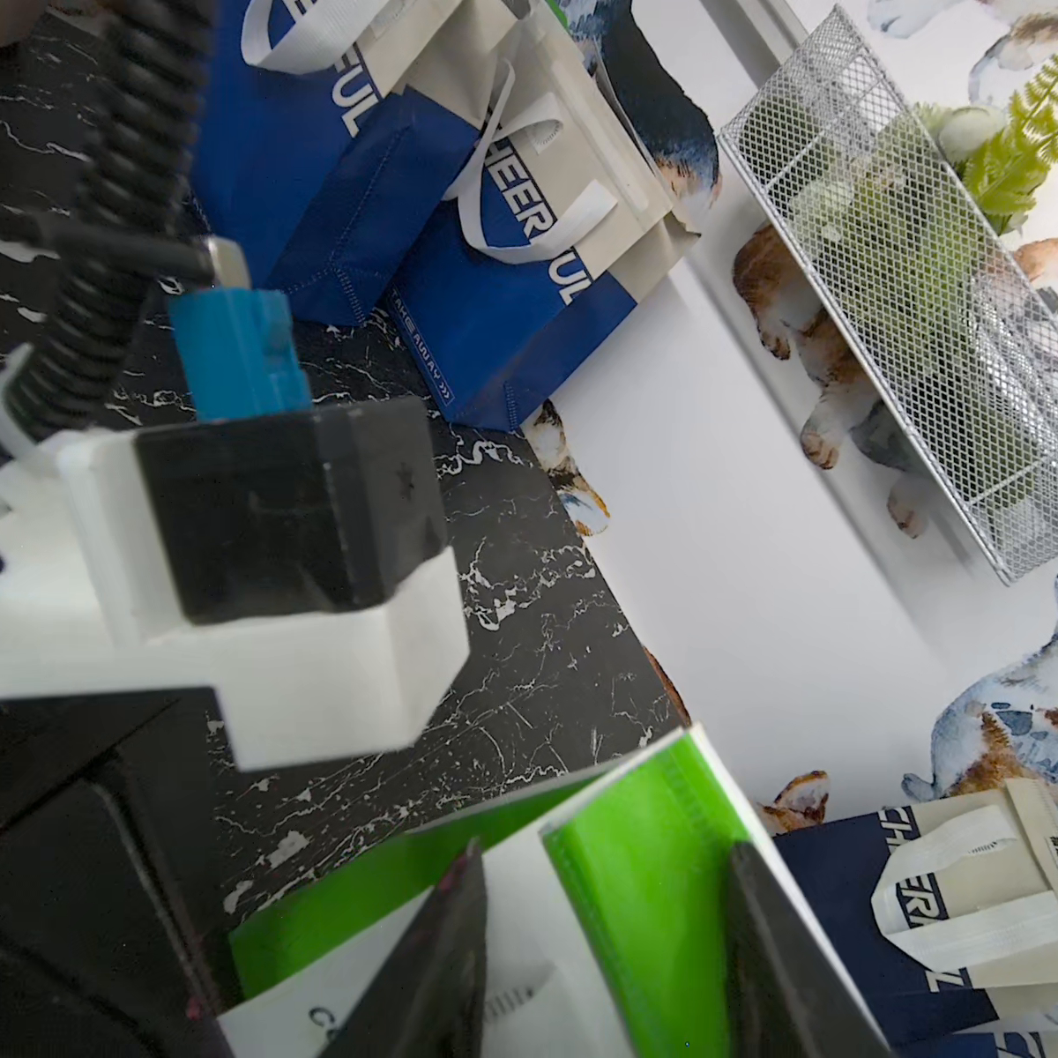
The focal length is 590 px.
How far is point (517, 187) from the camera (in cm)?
52.1
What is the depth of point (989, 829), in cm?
41.8
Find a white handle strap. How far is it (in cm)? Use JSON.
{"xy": [594, 204], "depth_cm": 48.3}
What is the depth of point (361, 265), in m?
0.477
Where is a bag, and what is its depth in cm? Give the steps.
Pixel: (554, 240)
Endpoints: (405, 340), (618, 121)
Apparent size = √((618 - 405)² + (340 - 121)²) = 305 px
Physical size ≈ 26.3 cm
Depth = focal length · physical size / apparent size = 590 · 26.3 / 305 = 50.9 cm
